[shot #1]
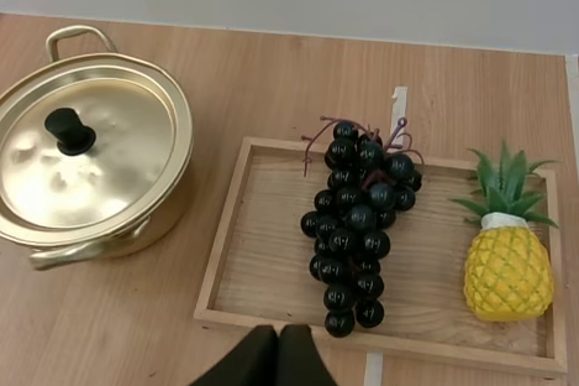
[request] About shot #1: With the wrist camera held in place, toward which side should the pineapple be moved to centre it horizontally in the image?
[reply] left
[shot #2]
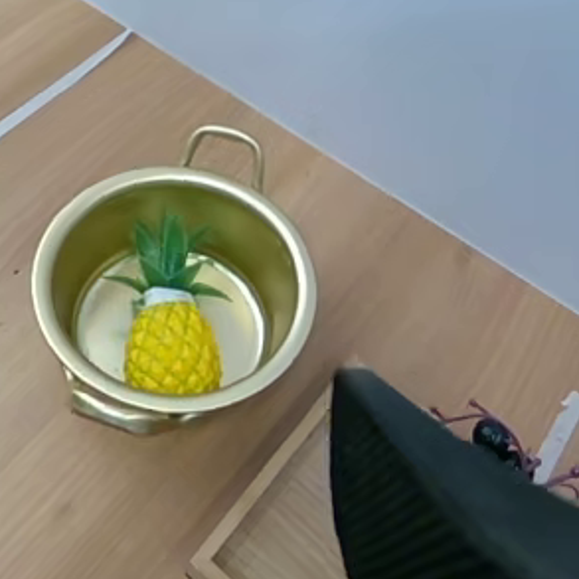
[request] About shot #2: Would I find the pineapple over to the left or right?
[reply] left
